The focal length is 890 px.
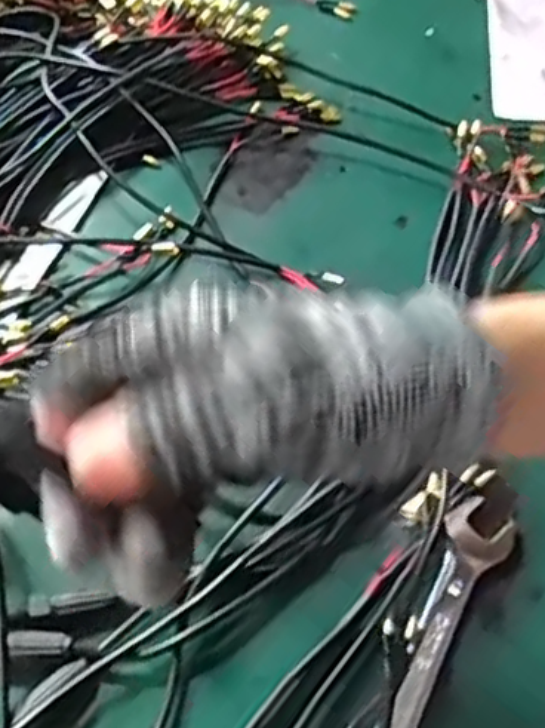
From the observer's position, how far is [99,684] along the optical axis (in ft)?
1.087

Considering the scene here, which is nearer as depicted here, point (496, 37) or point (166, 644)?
point (166, 644)

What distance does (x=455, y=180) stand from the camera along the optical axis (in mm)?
452

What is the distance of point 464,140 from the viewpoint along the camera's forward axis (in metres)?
0.464

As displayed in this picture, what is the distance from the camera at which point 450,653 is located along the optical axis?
343 mm

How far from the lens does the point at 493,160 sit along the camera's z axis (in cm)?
46.4

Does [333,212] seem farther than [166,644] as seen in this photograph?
Yes

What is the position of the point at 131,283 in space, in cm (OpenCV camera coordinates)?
(-6.8, -3.9, 42.2)

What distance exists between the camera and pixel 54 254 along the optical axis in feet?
1.392

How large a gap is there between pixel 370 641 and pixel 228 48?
0.310m

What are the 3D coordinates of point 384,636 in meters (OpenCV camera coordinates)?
(0.040, 0.097, 0.342)

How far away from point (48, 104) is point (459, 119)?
0.219 m

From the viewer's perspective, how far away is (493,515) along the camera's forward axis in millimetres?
368

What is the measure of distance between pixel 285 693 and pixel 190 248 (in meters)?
0.195

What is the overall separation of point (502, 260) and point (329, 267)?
0.267 feet

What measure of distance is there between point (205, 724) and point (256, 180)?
0.845 feet

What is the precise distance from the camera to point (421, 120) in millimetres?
474

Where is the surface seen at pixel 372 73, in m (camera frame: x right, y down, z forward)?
(0.056, -0.165, 0.492)

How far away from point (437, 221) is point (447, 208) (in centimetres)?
1.0

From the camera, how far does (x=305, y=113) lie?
1.563ft
